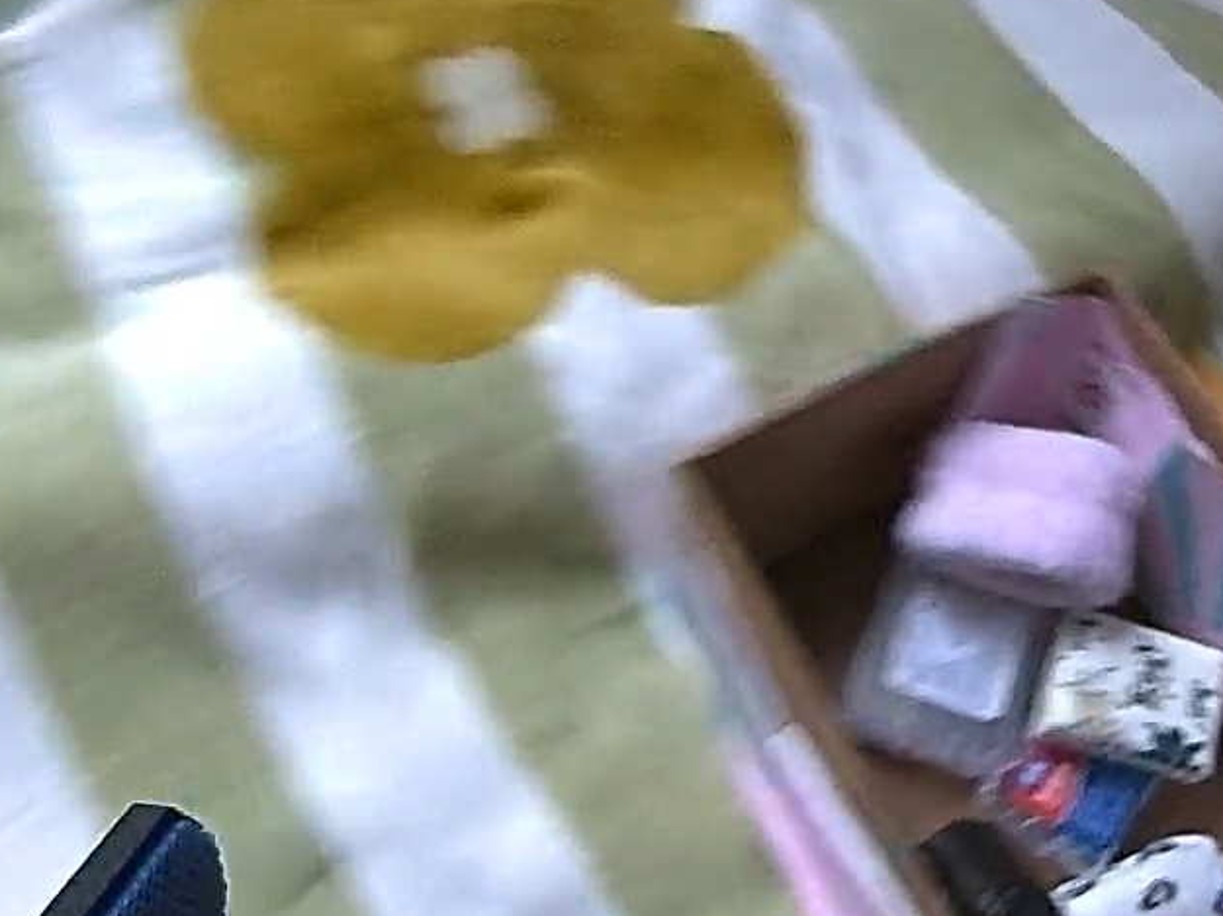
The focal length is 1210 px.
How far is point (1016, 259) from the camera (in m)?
0.476
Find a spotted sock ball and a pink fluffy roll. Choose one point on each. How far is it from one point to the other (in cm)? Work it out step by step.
Spotted sock ball: at (1149, 913), depth ≈ 36.8 cm
Pink fluffy roll: at (1028, 537), depth ≈ 38.5 cm
Gap in the image plane ≈ 13.3 cm
Depth gap = 38.5 - 36.8 = 1.7 cm
Straight-line distance = √(gap in the image plane² + depth gap²) = √(13.3² + 1.7²) = 13.4 cm
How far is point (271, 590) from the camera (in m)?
0.392
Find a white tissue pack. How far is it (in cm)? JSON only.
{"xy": [1135, 697], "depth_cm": 38.9}
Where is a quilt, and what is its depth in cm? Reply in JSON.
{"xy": [49, 498], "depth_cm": 37.1}
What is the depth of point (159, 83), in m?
0.468
